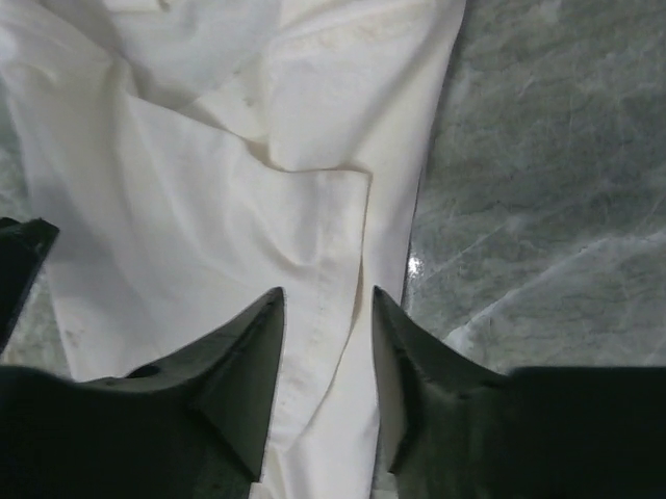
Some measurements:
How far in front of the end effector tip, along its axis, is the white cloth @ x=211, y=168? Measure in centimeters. 8.9cm
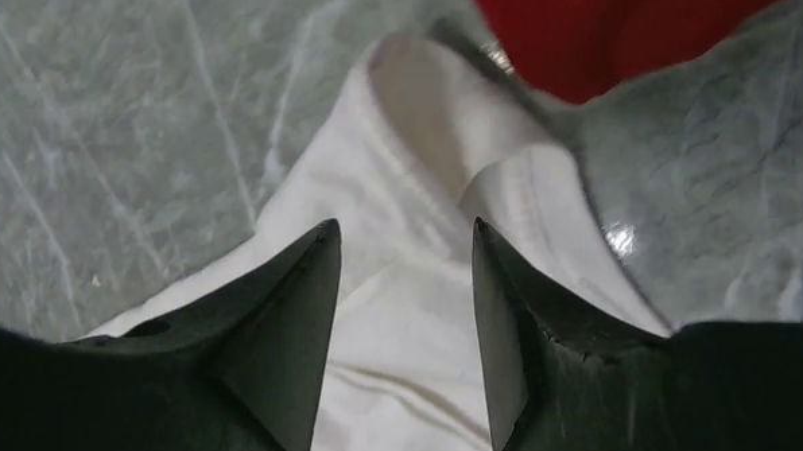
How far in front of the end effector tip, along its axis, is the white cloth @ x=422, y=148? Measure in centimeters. 4.2cm
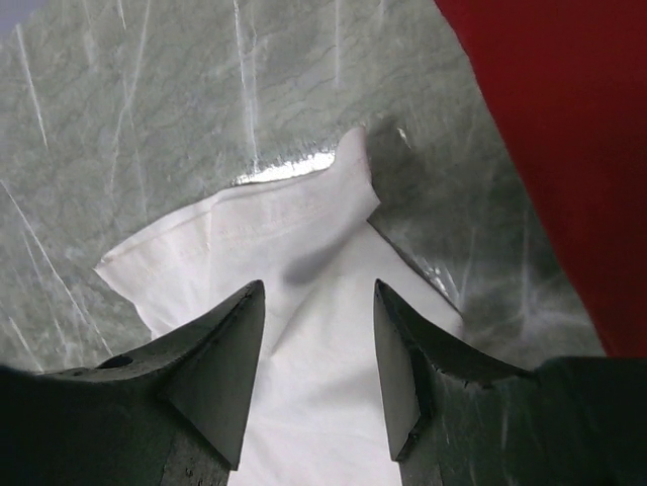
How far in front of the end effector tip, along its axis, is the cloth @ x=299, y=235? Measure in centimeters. 3.3cm
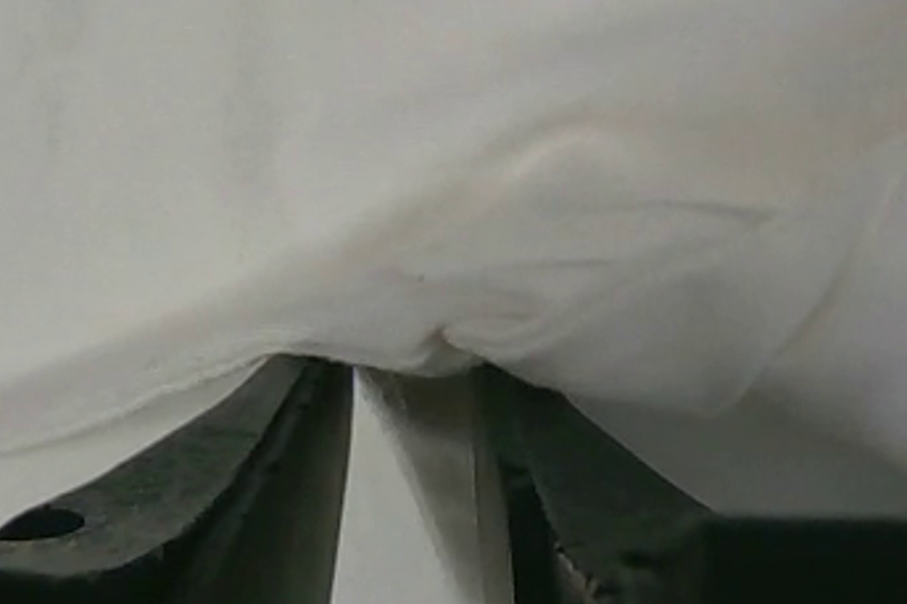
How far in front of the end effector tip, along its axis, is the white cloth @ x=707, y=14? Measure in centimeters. 2.4cm
